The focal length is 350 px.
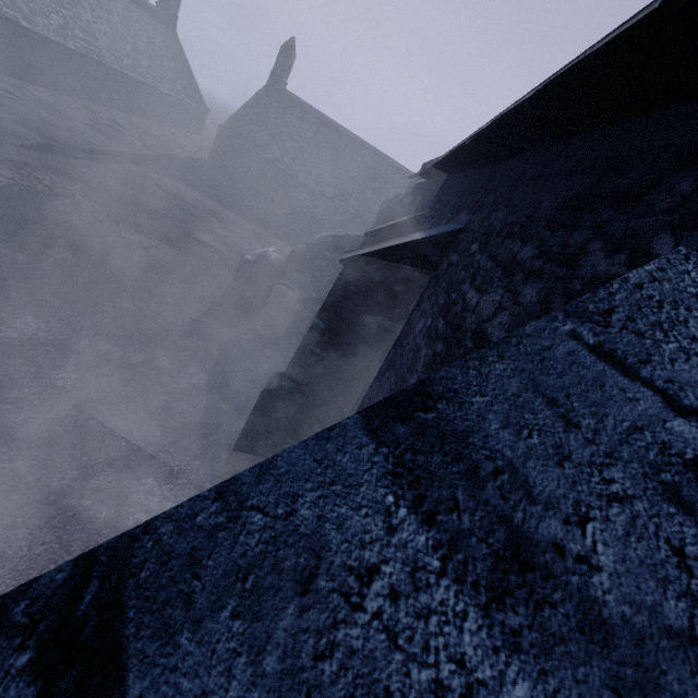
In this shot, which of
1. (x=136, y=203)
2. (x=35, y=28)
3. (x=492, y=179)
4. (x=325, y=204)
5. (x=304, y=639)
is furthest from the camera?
(x=325, y=204)

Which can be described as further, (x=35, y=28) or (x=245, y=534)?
(x=35, y=28)

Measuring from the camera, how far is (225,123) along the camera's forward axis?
105 ft

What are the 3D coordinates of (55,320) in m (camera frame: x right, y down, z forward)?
(-6.54, -0.64, 7.76)

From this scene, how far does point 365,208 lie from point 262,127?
493 inches

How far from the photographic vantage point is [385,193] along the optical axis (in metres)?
35.8

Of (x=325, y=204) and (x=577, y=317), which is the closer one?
(x=577, y=317)

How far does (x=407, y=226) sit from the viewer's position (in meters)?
8.52

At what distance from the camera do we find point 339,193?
34000 mm

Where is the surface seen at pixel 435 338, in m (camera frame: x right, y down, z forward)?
(0.82, -0.10, 3.30)

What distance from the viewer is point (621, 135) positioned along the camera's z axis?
214cm

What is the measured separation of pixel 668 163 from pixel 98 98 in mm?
39775

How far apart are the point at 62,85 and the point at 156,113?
1131cm

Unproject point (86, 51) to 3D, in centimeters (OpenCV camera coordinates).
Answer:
(-1925, -2181, 2561)

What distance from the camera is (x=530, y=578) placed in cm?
47

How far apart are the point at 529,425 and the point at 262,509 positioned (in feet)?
1.58

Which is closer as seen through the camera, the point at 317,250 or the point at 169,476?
the point at 169,476

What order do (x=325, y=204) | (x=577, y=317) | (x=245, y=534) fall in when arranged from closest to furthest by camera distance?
(x=245, y=534)
(x=577, y=317)
(x=325, y=204)

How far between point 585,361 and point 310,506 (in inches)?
22.9

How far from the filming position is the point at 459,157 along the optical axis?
18.5ft

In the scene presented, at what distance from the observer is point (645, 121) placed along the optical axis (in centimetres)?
199

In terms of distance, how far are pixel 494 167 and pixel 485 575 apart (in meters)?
5.19

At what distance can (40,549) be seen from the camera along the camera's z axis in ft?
14.9
